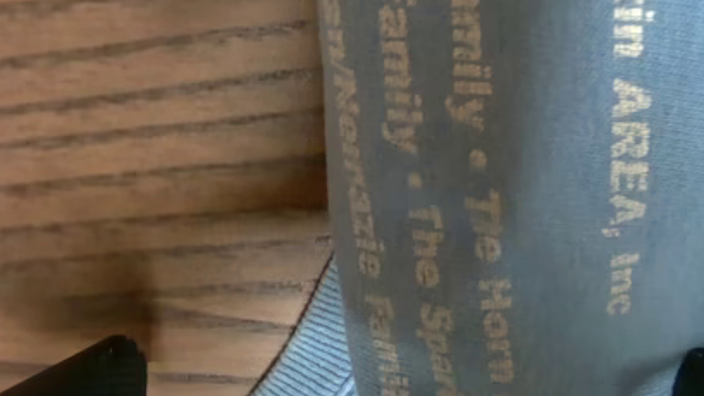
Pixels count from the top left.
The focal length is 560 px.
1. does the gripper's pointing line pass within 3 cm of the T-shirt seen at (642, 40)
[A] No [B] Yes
A
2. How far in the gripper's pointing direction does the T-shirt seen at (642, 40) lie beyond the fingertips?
0.006 m
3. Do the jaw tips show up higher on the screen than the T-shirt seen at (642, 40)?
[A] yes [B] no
B
